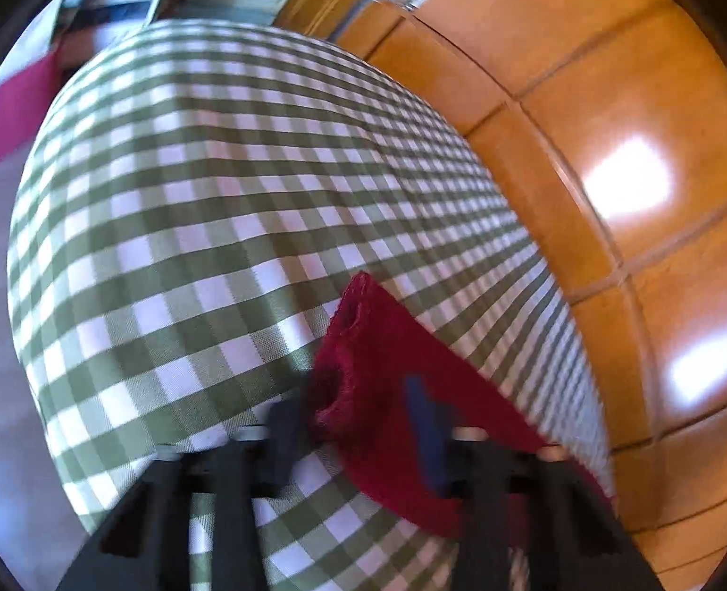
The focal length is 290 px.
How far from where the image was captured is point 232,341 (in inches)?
4.35

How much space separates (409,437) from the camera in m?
0.144

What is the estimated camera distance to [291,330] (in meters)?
0.129

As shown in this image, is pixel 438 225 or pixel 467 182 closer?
pixel 438 225

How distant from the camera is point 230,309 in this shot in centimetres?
11.5

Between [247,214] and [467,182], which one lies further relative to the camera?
[467,182]

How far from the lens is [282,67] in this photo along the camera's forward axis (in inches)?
8.76

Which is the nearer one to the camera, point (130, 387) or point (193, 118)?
point (130, 387)

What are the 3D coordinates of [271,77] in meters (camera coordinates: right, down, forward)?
(-0.083, -0.201, 0.204)

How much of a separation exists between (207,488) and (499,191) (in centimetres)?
50.8

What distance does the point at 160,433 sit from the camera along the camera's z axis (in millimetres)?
80

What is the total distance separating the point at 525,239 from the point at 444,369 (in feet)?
1.057

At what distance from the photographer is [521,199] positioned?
0.459 m

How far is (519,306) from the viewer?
0.962 feet

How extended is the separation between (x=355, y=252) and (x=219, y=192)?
0.087 metres

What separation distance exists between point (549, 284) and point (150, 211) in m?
0.480

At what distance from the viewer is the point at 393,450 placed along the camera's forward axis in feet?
0.446

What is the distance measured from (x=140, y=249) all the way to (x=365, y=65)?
44.8 centimetres

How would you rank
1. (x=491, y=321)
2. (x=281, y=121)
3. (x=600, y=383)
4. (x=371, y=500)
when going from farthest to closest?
(x=600, y=383), (x=491, y=321), (x=281, y=121), (x=371, y=500)

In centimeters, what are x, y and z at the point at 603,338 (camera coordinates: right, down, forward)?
(45.4, 7.4, 40.9)

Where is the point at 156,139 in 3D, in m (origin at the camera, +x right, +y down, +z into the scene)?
(-0.117, -0.091, 0.118)

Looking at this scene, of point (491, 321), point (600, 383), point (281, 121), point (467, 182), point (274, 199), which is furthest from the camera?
point (600, 383)

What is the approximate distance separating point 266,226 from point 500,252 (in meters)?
0.272
